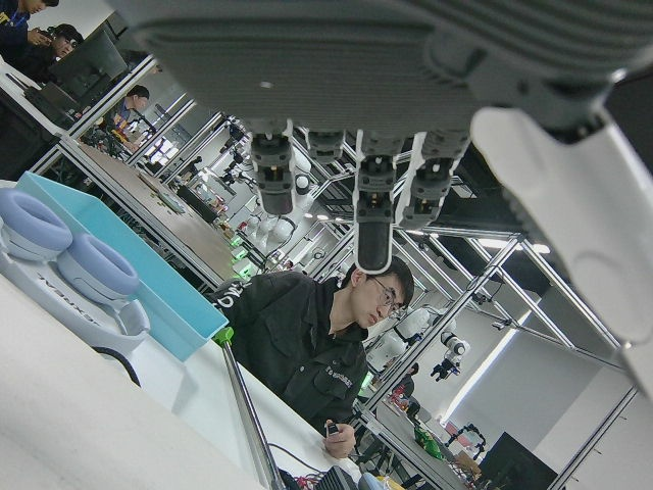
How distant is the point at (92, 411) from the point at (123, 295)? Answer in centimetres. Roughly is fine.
Around 40 cm.
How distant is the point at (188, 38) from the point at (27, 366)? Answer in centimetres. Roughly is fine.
Around 37 cm.
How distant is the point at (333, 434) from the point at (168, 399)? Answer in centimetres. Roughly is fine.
Around 46 cm.
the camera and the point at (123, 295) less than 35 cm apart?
no
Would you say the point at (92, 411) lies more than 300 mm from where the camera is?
yes
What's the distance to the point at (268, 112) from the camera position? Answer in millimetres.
The camera is 102 mm from the point at (268, 112).
